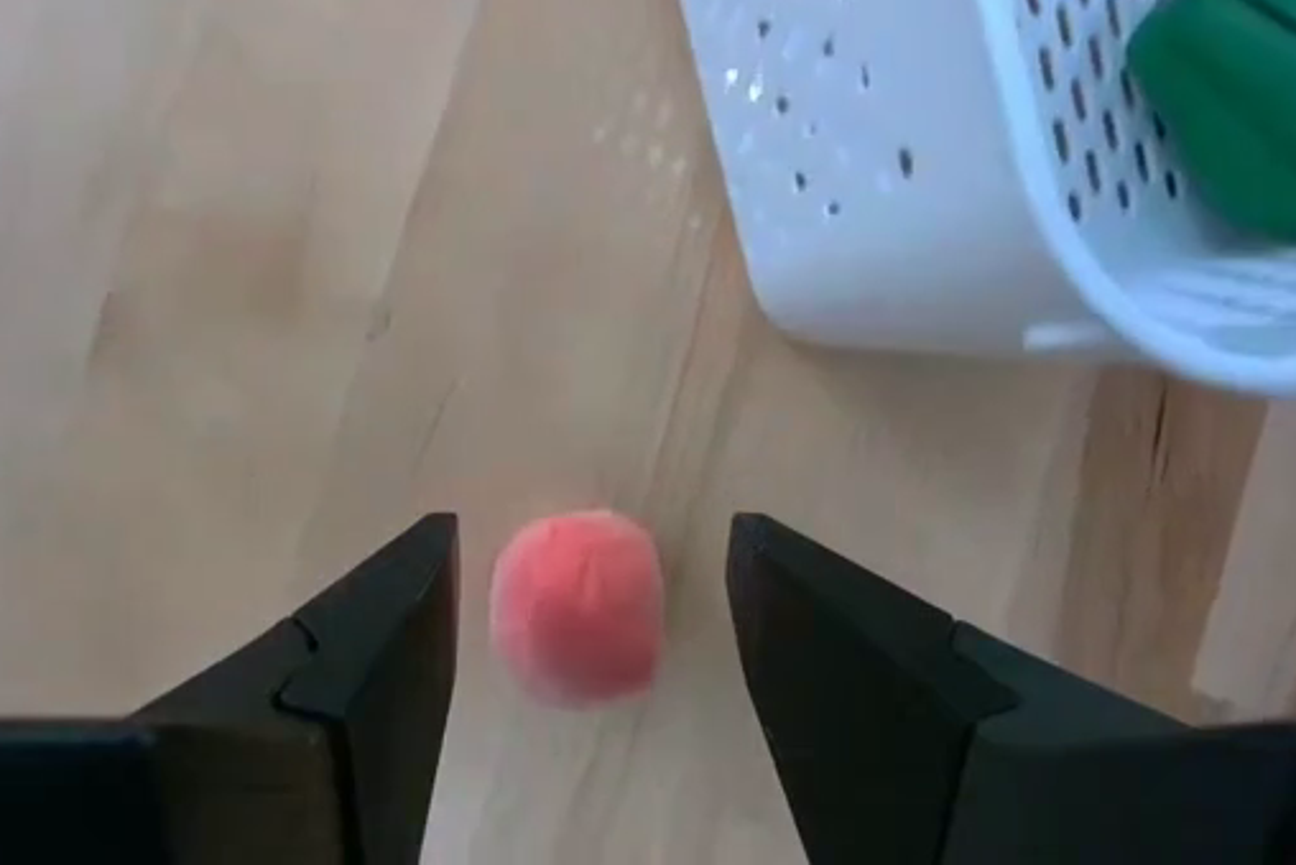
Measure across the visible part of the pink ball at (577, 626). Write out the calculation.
Actual span ≈ 3.2 cm
Edges: (577, 511), (577, 702)
Apparent span = 702 − 511 = 191 px
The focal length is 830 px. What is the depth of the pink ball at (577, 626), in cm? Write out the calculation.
Distance = focal length × actual span ÷ apparent span = 830 × 3.2 ÷ 191 = 13.9 cm
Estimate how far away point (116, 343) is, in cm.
14.3
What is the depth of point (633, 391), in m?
0.154
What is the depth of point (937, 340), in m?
0.105
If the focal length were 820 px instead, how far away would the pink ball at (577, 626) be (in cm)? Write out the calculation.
Distance = focal length × actual span ÷ apparent span = 820 × 3.2 ÷ 191 = 13.7 cm
